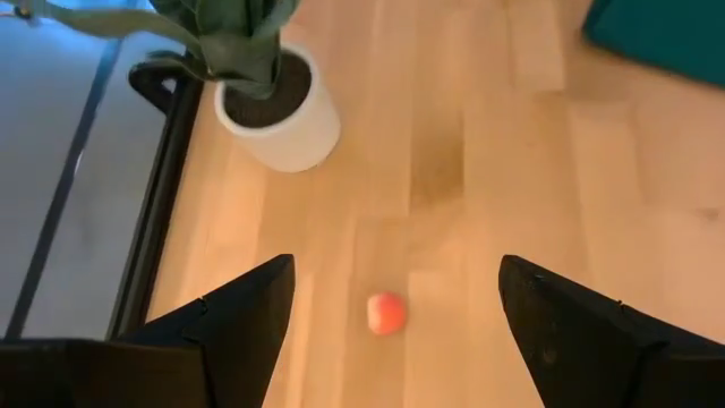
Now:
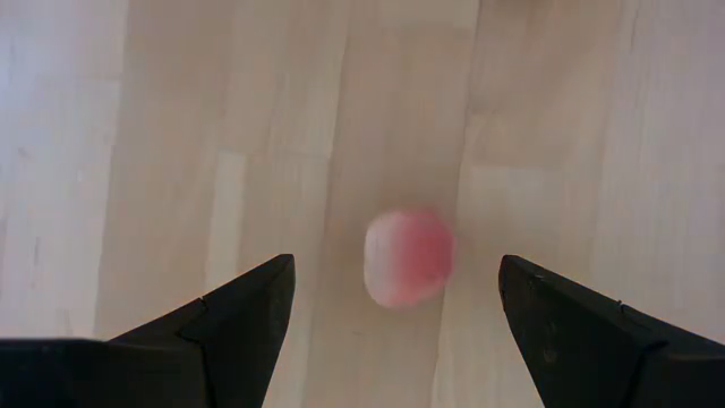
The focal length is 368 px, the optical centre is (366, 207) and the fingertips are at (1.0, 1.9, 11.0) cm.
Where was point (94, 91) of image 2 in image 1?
[245, 249]
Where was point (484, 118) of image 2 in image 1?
[416, 251]
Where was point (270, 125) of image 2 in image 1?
[323, 260]
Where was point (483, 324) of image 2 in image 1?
[427, 353]
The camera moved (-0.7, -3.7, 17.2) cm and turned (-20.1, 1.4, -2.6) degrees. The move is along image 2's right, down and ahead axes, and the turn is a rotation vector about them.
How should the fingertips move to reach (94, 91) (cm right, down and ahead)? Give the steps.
Match in image 1: (245, 249)
Lens distortion: small
Without the rotation = (245, 249) rotated by (20.1, -1.4, 2.6) degrees = (233, 112)
Disparity in x = 233 - 94 = 139 px
Pixels from centre = 233 - 366 = -133 px
Depth = (focal length · move right - pixels from centre · move ahead) / disparity = (368 · (-0.7) - (-133) · 17.2) / 139 = (-257.6 - (-2287.6)) / 139 = 2030 / 139 = 14.6 cm
Right of the camera = (x - centre x) · depth / focal length = (94 - 366) · 14.6 / 368 = -10.8 cm
Down from the camera = (y - centre y) · depth / focal length = (91 - 207) · 14.6 / 368 = -4.6 cm
From the fingertips = (right, down, depth) - fingertips = (-10.8, -4.6, 14.6) - (1.0, 1.9, 11.0) = (-11.8, -6.5, 3.6) cm
Between the fingers? no
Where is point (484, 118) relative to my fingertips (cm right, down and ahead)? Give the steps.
Match in image 1: (416, 251)
Lens distortion: small
Without the rotation = (416, 251) rotated by (20.1, -1.4, 2.6) degrees = (409, 122)
Disparity in x = 409 - 484 = -75 px
Pixels from centre = 409 - 366 = 43 px
Depth = (focal length · move right - pixels from centre · move ahead) / disparity = (368 · (-0.7) - 43 · 17.2) / (-75) = (-257.6 - 739.6) / (-75) = -997.2 / (-75) = 13.3 cm
Right of the camera = (x - centre x) · depth / focal length = (484 - 366) · 13.3 / 368 = 4.3 cm
Down from the camera = (y - centre y) · depth / focal length = (118 - 207) · 13.3 / 368 = -3.2 cm
From the fingertips = (right, down, depth) - fingertips = (4.3, -3.2, 13.3) - (1.0, 1.9, 11.0) = (3.3, -5.1, 2.3) cm
Between the fingers? no
